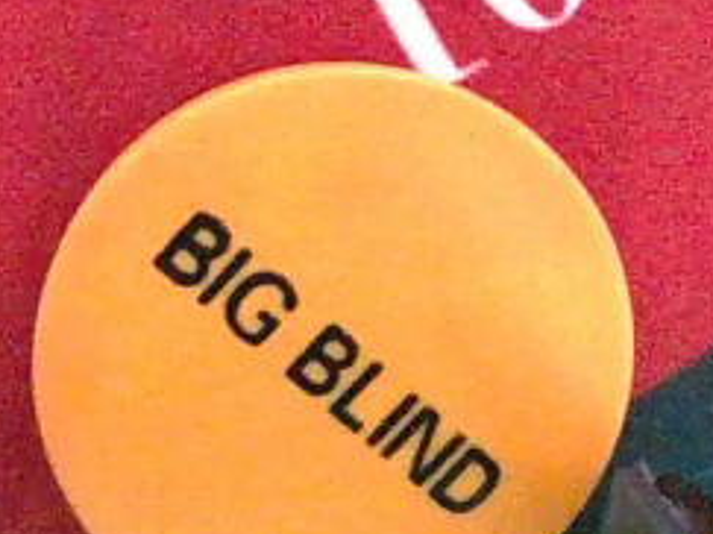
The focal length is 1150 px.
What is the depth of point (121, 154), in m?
0.091
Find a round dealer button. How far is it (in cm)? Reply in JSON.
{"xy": [333, 315], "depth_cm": 8.9}
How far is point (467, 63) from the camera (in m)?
0.092
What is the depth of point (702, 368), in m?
0.099
